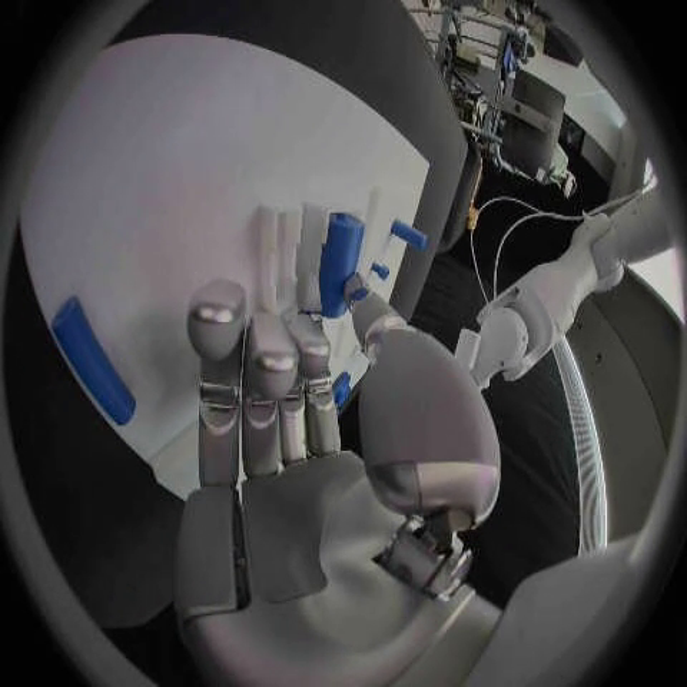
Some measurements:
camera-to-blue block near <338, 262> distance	118 mm
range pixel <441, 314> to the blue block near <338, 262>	1627 mm
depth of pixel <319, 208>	117 mm
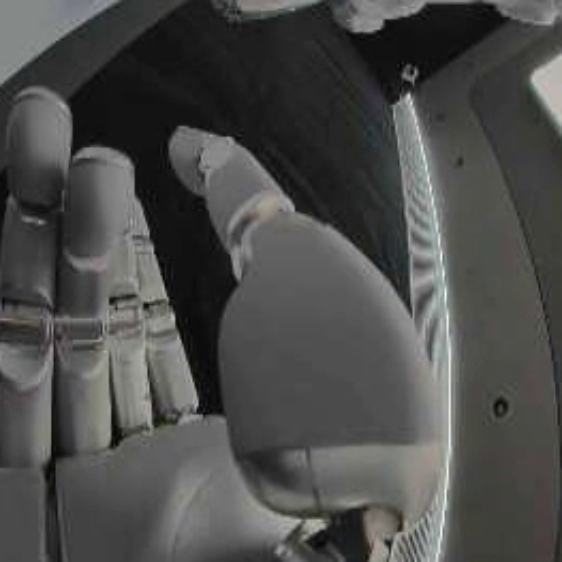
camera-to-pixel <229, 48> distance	1095 mm
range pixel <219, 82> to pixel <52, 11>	995 mm
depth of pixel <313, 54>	1620 mm
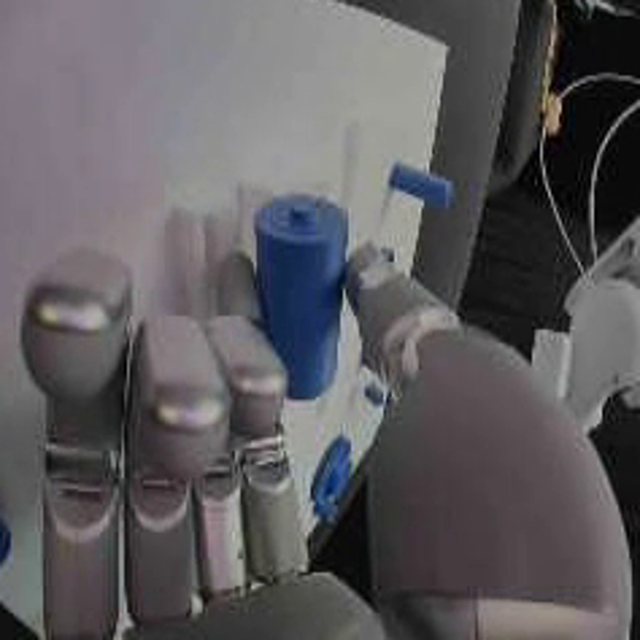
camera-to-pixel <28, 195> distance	76 mm
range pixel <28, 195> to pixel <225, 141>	71 mm
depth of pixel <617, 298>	240 mm
